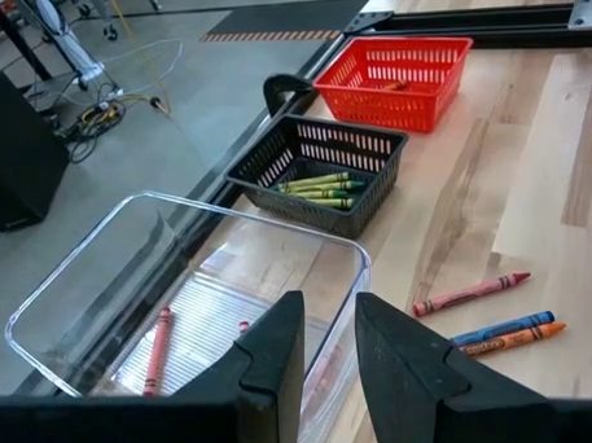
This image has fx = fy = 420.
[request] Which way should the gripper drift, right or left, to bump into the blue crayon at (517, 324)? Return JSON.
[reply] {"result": "right"}
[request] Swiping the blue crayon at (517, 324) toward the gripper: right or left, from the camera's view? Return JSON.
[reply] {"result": "left"}
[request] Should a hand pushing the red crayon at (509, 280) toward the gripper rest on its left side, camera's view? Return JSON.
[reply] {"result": "no"}
